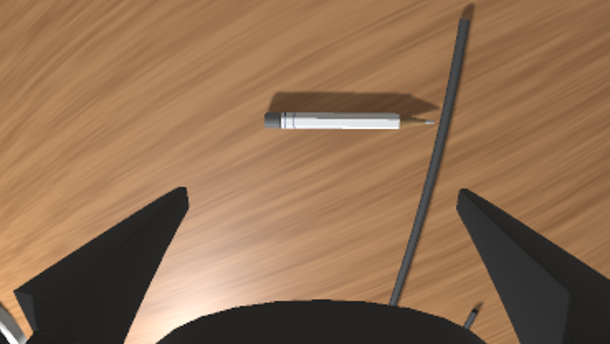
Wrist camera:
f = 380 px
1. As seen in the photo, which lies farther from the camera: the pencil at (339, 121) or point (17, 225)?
point (17, 225)
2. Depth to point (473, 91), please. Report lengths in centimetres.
21.0 centimetres
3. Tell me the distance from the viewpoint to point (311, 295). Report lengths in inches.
11.1 inches
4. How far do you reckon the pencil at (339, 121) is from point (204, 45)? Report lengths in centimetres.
9.1 centimetres
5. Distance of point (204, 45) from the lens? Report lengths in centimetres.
21.0 centimetres
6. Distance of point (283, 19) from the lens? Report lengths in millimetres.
201 millimetres
